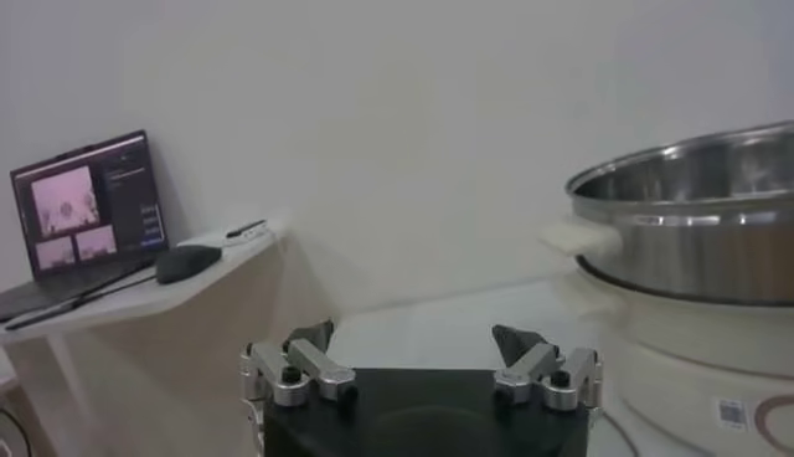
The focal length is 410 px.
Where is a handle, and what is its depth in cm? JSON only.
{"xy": [577, 237], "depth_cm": 34.2}
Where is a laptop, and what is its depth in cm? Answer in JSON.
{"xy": [83, 193], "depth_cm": 84.9}
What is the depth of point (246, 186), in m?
0.805
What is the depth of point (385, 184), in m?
0.753
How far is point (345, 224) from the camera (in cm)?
78.4
